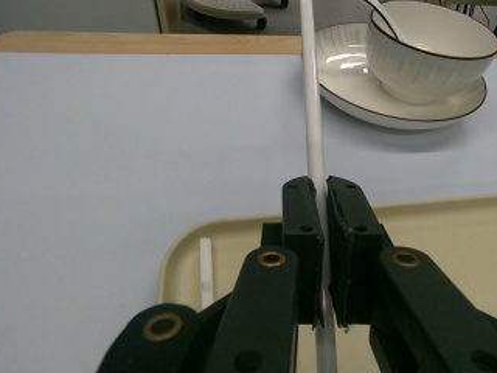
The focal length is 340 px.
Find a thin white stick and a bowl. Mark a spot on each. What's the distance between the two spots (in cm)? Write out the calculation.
Thin white stick: at (326, 345), depth ≈ 8.9 cm
Bowl: at (429, 66), depth ≈ 26.3 cm
Offset across the image ≈ 17.1 cm
Depth offset = 26.3 - 8.9 = 17.4 cm
Distance = √(offset across the image² + depth offset²) = √(17.1² + 17.4²) = 24.4 cm
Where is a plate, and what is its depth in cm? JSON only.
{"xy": [351, 89], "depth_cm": 32.8}
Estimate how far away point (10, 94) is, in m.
0.29
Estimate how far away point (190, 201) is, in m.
0.23
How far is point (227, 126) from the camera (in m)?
0.29
